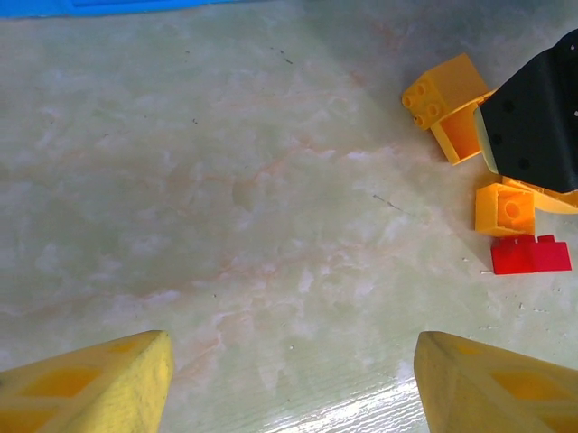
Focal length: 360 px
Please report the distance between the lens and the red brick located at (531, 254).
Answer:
About 22 cm.
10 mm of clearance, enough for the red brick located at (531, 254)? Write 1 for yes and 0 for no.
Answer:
0
